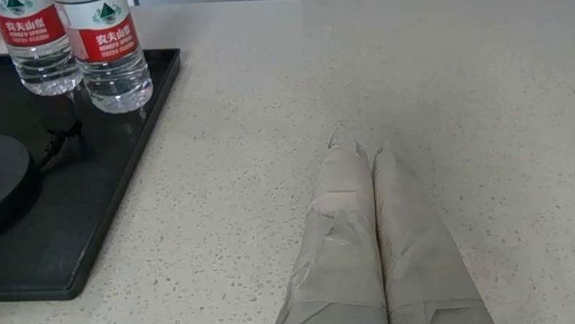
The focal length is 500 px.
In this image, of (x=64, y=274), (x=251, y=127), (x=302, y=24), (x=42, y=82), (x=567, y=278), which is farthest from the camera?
(x=302, y=24)

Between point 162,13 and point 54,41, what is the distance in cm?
19.2

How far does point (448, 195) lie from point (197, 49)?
365 millimetres

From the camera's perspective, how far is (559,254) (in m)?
0.322

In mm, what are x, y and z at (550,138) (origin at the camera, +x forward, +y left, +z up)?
(418, -232, 21)

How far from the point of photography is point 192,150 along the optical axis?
1.494 ft

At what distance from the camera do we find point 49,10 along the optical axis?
20.66 inches

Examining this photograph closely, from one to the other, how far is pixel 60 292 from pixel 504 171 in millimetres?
346

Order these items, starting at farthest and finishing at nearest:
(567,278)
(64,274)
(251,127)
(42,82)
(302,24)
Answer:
1. (302,24)
2. (42,82)
3. (251,127)
4. (64,274)
5. (567,278)

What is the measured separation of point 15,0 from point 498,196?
19.07 inches

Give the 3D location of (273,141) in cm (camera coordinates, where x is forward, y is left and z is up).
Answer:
(45.4, 1.2, 1.8)

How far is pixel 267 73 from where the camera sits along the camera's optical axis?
54.8 centimetres

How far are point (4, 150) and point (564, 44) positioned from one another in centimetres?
58.4

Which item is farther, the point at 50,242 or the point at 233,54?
the point at 233,54

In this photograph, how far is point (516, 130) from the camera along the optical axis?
1.411 feet

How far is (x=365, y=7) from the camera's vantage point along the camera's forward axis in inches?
26.36

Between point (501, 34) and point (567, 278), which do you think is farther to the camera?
point (501, 34)

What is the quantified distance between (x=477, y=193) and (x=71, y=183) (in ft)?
1.112

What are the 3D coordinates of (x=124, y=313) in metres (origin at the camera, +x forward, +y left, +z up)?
(0.330, 0.108, -0.101)

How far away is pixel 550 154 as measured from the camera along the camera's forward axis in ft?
1.318

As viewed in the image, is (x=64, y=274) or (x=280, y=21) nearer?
(x=64, y=274)

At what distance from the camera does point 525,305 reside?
29.5 cm

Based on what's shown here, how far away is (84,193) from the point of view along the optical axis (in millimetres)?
424
